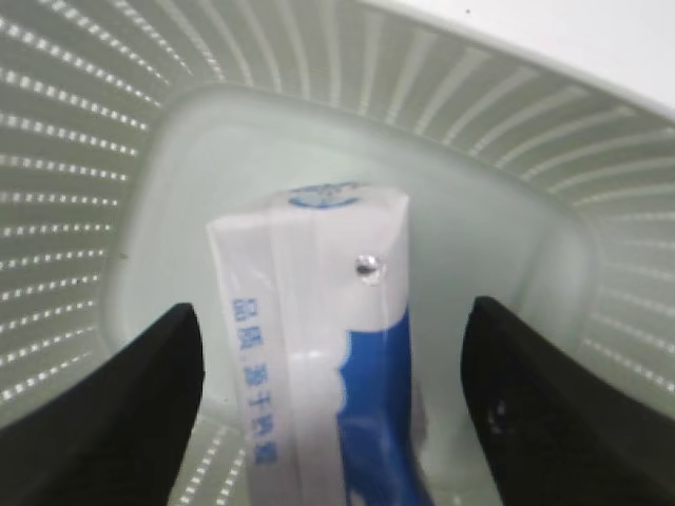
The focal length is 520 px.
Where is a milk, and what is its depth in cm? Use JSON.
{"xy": [317, 317], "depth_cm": 9.0}
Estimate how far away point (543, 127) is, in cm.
14.3
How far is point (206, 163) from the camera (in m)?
0.19
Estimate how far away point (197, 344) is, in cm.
11.9
